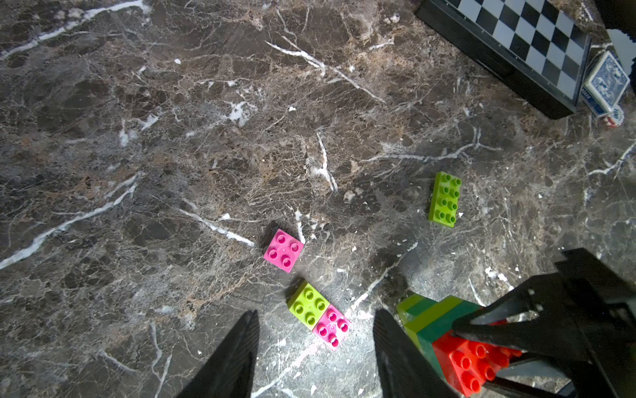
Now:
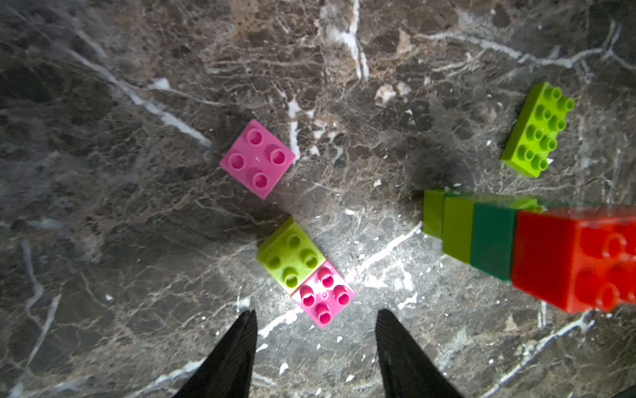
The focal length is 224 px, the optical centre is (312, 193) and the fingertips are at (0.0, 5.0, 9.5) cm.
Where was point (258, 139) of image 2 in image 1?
[283, 239]
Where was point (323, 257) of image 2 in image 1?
[328, 302]
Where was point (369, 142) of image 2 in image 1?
[344, 225]
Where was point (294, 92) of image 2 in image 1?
[297, 206]
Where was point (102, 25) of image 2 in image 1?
[194, 193]
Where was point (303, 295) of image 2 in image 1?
[319, 329]
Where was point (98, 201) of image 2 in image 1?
[193, 290]
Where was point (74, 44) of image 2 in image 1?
[181, 205]
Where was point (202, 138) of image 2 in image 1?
[249, 242]
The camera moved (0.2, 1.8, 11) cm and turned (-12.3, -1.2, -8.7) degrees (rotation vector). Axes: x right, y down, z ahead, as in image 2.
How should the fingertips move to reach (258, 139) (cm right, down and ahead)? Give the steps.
Same point in image 1: (283, 239)
Lens distortion: small, but non-square pixels can throw off triangulation
Depth by eye: about 12.6 cm
Right of the camera: about -3.1 cm
Down from the camera: about -2.9 cm
From the fingertips = (right, down, depth) - fingertips = (-3.1, -2.9, 12.6) - (0.0, 5.0, 9.5) = (-3.1, -7.9, 3.1) cm
Would closing now pinch that exact spot? no
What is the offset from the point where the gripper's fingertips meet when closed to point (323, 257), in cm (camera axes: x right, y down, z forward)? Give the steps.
Same point in image 1: (328, 302)
Lens distortion: small
With the camera's turn undone = (328, 302) rotated by (12.3, 1.2, 8.7) degrees = (319, 249)
Disparity in y = 249 - 257 = -8 px, too small to triangulate
Depth by eye: about 14.2 cm
Right of the camera: about 0.7 cm
Down from the camera: about 3.8 cm
From the fingertips = (right, down, depth) - fingertips = (0.7, 3.8, 14.2) - (0.0, 5.0, 9.5) = (0.7, -1.2, 4.7) cm
Would closing now pinch that exact spot? no
